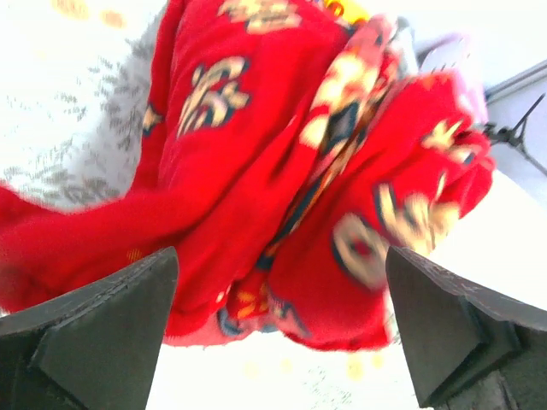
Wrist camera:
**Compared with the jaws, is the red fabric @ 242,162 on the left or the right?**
left

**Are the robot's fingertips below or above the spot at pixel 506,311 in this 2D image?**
above

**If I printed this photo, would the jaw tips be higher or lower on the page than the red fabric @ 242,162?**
lower

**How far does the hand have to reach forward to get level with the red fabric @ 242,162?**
about 61 mm

